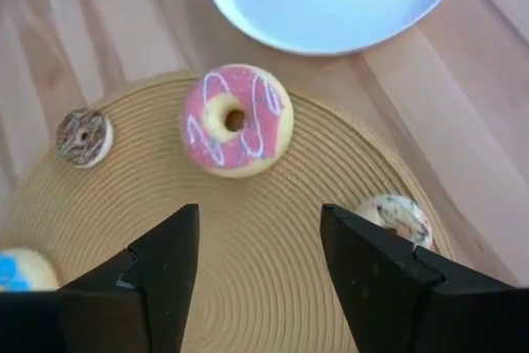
The along-axis distance from the fingertips to the white plate located at [309, 17] works out to 18.9 cm.
In the left-right direction, the white plate located at [309, 17] is displaced from the claw by 4.7 cm to the right.
The beige plate located at [265, 305] is located 15.0 cm from the end effector's fingertips.
